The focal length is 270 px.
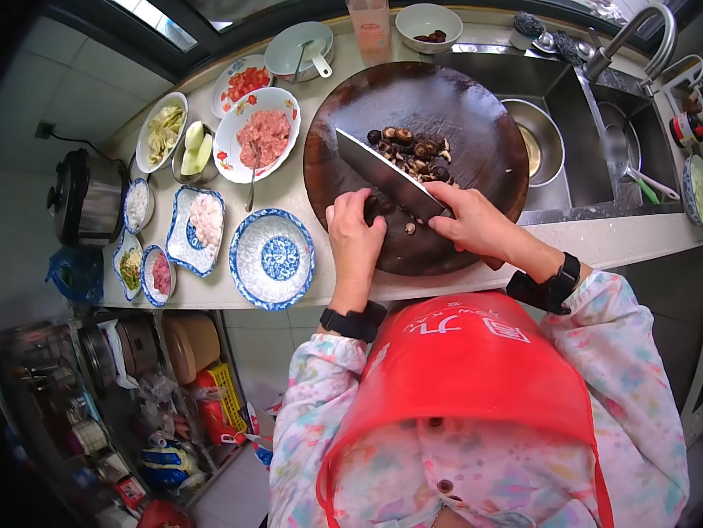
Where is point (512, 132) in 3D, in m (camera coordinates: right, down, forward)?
(0.274, -0.228, 0.364)

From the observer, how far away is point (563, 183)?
1.759 ft

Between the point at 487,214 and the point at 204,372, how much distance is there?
1.574 metres

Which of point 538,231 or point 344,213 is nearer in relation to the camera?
point 344,213

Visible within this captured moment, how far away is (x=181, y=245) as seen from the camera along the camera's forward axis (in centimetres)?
55.1

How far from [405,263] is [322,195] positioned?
0.176 meters

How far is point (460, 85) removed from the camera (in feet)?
1.255

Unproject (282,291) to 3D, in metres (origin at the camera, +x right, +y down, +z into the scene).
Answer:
(-0.128, 0.050, 0.484)

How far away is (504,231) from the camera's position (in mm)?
249

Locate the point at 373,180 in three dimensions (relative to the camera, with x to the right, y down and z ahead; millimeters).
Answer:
(33, -128, 399)

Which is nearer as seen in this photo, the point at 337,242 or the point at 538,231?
the point at 337,242

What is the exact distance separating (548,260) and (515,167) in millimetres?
219

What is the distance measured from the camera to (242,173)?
465mm

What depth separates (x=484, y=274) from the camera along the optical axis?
424 mm

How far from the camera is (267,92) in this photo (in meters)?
0.437

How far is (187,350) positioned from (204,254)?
36.83 inches

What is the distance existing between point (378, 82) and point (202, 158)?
1.287 ft

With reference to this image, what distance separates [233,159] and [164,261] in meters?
0.317

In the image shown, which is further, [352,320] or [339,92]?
[339,92]

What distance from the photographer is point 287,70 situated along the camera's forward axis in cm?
45.5

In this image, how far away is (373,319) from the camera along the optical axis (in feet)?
1.194
